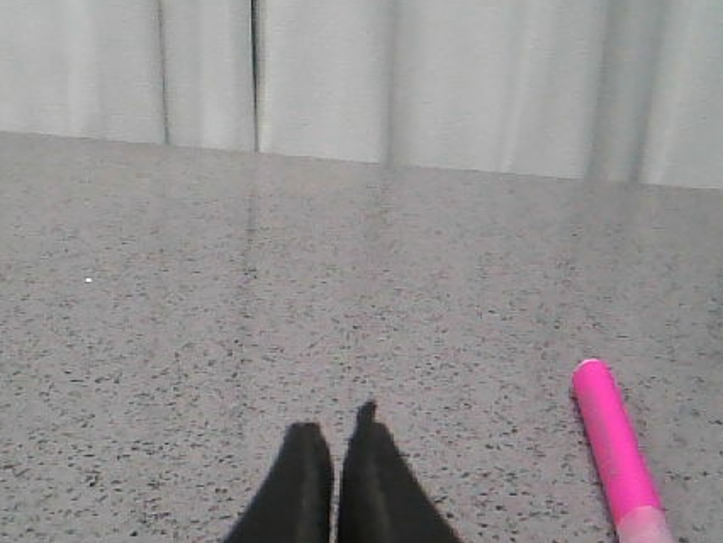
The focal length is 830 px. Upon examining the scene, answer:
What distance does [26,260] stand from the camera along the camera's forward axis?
1.402 feet

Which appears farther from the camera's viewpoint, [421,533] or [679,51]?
[679,51]

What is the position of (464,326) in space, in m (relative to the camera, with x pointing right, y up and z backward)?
(0.048, -0.026, -0.396)

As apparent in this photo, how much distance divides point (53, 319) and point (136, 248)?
0.092 metres

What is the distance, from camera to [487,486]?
28.3 cm

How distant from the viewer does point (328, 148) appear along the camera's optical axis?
2.179ft

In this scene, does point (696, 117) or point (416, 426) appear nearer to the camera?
point (416, 426)

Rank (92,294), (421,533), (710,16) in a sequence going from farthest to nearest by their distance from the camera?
(710,16), (92,294), (421,533)

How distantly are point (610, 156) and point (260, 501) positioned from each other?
25.16 inches

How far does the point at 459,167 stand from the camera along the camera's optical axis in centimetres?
68.4

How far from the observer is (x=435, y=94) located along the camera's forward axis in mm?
671

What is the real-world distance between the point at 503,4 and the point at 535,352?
345 mm

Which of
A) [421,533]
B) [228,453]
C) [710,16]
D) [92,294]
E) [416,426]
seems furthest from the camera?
[710,16]

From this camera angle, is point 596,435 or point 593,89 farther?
point 593,89

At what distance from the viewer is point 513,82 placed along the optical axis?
64.3 cm

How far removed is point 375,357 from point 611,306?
0.141 m

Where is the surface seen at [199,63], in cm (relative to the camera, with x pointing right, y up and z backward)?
(-12.7, 16.2, -64.6)

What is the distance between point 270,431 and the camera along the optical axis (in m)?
0.302

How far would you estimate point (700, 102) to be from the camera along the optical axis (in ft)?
2.112

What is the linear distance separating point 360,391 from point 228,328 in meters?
0.076

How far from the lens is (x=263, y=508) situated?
89mm

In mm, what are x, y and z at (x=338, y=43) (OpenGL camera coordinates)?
(-17, 174, -632)

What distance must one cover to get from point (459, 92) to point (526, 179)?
8.8cm
